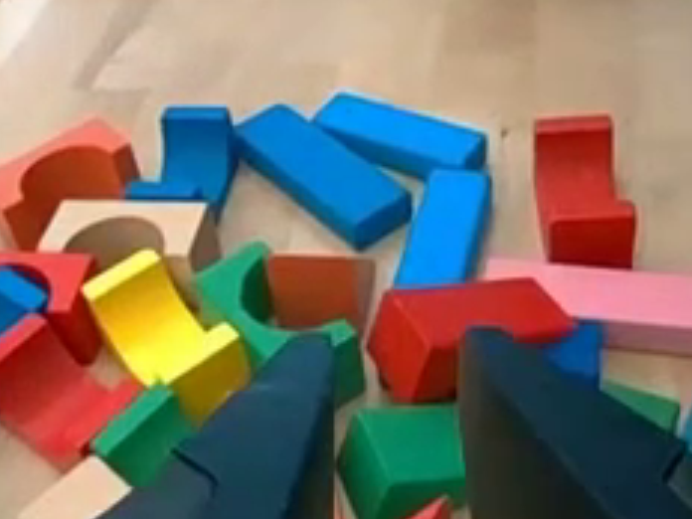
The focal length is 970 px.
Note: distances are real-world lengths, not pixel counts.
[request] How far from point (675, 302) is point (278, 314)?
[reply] About 13.4 cm.
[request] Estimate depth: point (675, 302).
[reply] It's about 32.9 cm away.
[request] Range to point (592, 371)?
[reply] I'd say 31.1 cm.
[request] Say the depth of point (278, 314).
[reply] I'd estimate 34.0 cm.
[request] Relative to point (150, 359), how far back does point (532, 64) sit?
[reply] Approximately 12.6 cm.
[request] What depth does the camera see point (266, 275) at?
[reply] I'd say 34.4 cm.
